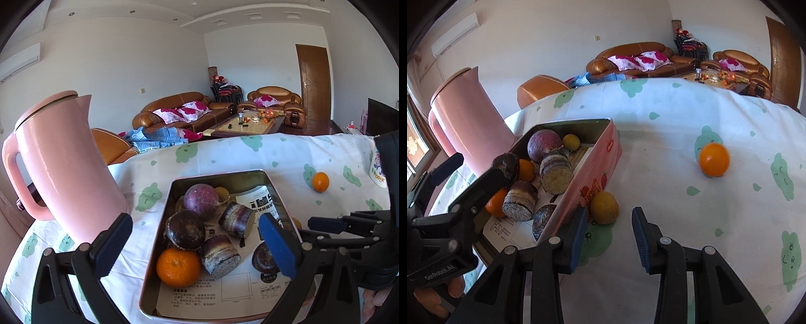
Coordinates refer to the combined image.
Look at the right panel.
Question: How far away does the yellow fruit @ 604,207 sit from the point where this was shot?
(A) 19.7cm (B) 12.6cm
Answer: (B)

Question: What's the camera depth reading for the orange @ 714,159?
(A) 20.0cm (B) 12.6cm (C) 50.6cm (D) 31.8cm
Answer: (B)

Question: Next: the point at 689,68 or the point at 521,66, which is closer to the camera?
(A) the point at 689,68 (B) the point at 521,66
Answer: (B)

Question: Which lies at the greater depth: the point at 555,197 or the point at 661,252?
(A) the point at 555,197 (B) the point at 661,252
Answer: (A)

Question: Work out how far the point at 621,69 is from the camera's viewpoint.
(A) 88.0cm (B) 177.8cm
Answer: (B)

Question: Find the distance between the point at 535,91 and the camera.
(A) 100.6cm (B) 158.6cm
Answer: (A)

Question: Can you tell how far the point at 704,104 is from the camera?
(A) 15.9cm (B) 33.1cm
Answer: (A)

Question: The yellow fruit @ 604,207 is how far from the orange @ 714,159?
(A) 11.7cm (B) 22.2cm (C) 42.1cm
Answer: (A)

